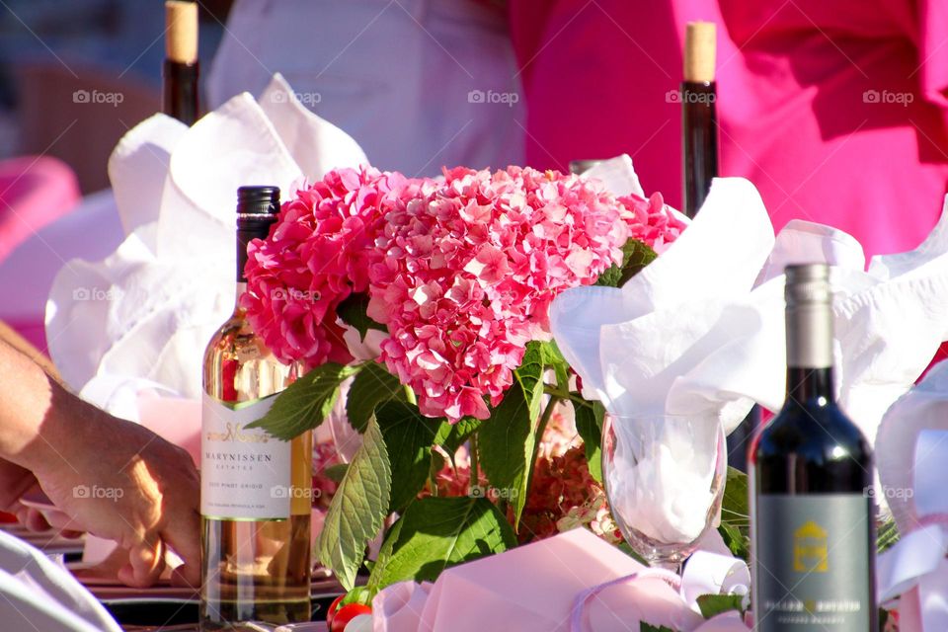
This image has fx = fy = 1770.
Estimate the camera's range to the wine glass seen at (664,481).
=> 105 centimeters
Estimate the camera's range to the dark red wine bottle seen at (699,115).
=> 147 centimeters
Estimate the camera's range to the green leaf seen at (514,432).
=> 120 centimeters
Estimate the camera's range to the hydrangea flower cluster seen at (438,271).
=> 117 centimeters
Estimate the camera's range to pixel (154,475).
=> 136 centimeters
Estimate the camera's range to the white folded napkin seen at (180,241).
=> 157 centimeters
